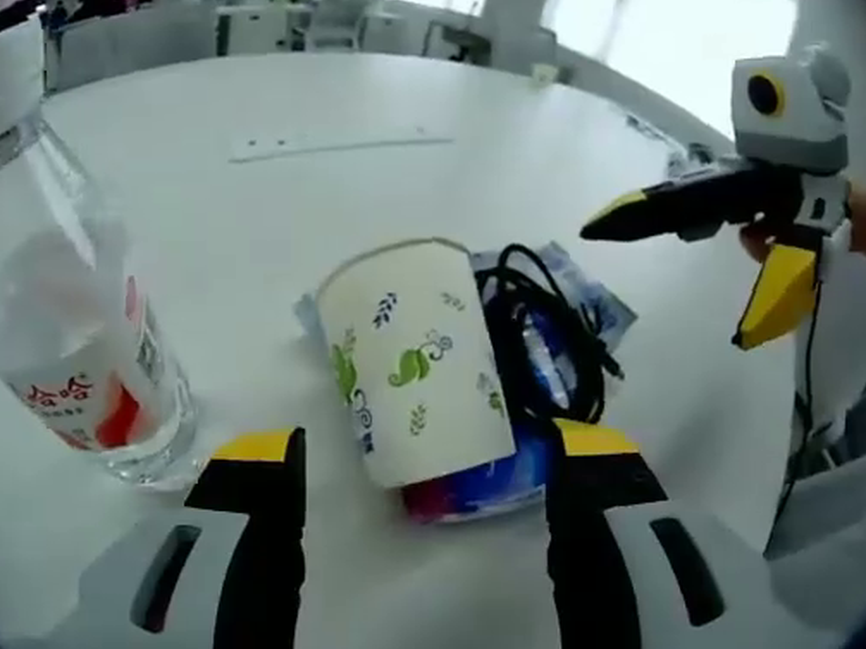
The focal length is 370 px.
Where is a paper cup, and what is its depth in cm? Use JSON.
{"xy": [414, 362], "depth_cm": 11.2}
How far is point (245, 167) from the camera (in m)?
0.322
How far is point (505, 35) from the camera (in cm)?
120.1
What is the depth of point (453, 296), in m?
0.124
